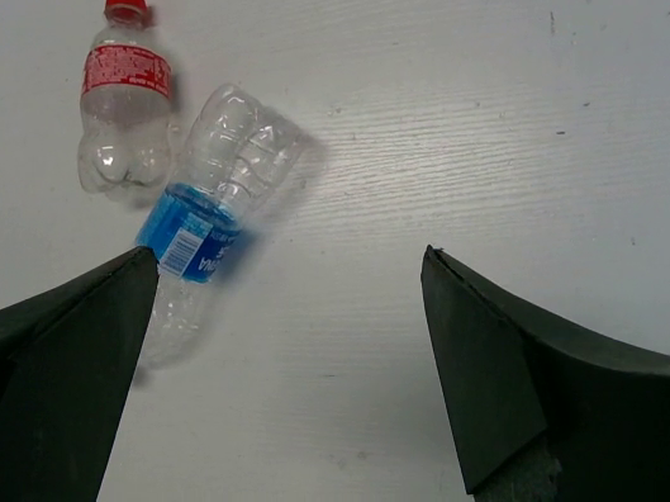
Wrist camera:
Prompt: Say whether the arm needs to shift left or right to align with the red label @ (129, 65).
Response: left

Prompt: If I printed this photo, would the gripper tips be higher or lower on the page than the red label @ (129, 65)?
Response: lower

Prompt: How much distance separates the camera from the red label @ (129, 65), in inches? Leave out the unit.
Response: 13.4

